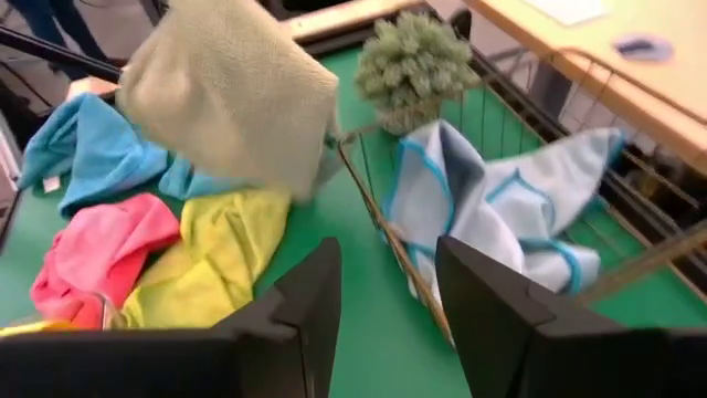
Compute the depth of the spot at pixel (440,82) in camera coordinates. In cm, please.
40.6

So how far away from us is the spot at pixel (35,272) in this picture in cm?
44.3

Please determine how far apart the spot at pixel (390,322) and the spot at pixel (144,149) are. In cm, please.
42.8

Not the pixel distance, the real one: how far is the spot at pixel (30,117) from the spot at pixel (428,161) in cm?
67.0

In this image, which is closer: the spot at pixel (144,149) or the spot at pixel (390,322)?
spot at pixel (390,322)

i need the depth for the spot at pixel (428,161)
In cm, please.
29.5

How far does the spot at pixel (30,117) lie from the point of view of this shot in cm?
58.9

Now find how far the spot at pixel (440,82) is from the spot at pixel (35,272). In cm, please.
54.1

